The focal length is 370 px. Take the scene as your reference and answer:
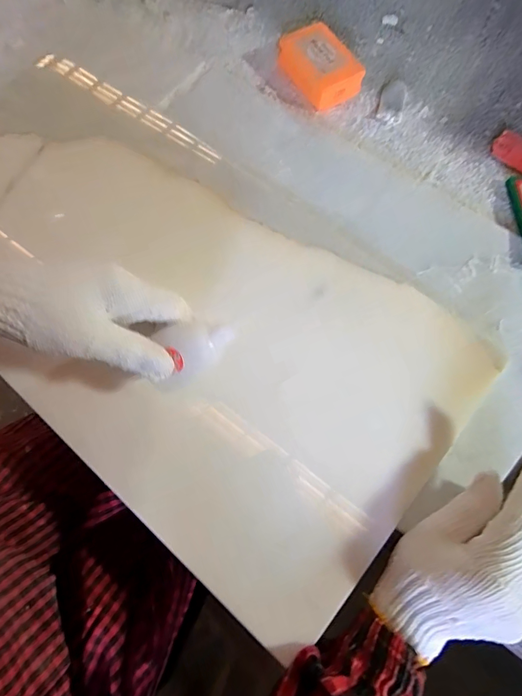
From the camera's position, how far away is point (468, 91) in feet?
1.441

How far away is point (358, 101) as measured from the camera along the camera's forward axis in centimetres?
43.2

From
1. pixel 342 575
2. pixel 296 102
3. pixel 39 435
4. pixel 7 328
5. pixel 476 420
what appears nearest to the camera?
pixel 7 328

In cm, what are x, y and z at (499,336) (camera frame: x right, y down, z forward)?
(21.8, -1.1, 33.6)

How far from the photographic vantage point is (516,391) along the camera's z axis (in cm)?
32.1

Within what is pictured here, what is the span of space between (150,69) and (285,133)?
7.77 inches

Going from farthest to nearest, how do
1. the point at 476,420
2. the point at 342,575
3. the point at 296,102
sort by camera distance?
the point at 296,102 → the point at 476,420 → the point at 342,575

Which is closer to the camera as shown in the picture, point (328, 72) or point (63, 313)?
point (63, 313)

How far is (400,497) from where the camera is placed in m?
0.292

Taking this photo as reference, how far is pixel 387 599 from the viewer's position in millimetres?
266

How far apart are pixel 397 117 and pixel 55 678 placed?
2.084ft

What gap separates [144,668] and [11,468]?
234 mm

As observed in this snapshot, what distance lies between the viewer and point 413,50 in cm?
46.0

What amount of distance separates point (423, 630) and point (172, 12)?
2.311 ft

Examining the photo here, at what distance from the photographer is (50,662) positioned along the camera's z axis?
0.982 feet

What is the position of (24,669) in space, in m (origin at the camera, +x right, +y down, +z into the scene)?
(-0.185, 0.252, 0.288)

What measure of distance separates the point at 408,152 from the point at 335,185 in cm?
10.1

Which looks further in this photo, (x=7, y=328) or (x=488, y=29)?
(x=488, y=29)

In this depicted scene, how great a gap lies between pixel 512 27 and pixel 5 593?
0.840m

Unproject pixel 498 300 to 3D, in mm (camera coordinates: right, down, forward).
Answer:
(225, -45, 348)

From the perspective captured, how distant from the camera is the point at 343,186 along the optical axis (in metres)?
0.390

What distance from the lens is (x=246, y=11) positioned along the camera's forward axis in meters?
0.478

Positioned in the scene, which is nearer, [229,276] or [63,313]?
[63,313]
